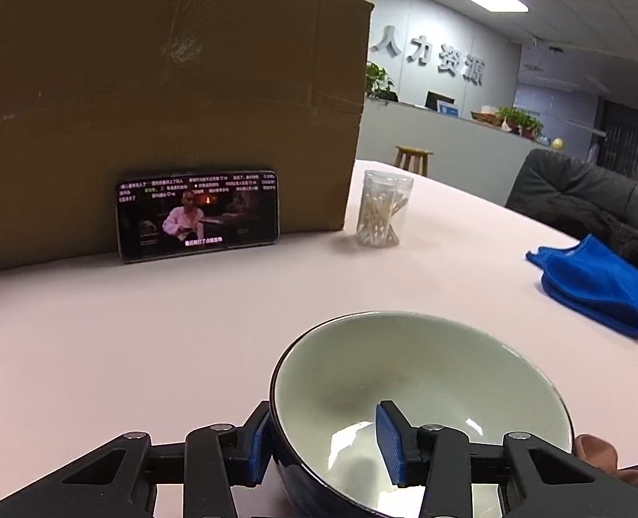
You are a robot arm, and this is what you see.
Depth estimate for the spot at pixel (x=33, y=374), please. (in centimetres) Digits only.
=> 18.4
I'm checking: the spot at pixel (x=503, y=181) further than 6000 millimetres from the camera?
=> nope
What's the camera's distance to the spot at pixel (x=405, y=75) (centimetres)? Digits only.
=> 450.6
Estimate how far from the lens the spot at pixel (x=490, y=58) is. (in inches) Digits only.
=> 192.4
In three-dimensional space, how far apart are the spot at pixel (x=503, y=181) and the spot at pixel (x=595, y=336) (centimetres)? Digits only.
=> 361.2
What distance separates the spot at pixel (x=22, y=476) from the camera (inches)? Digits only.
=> 4.7
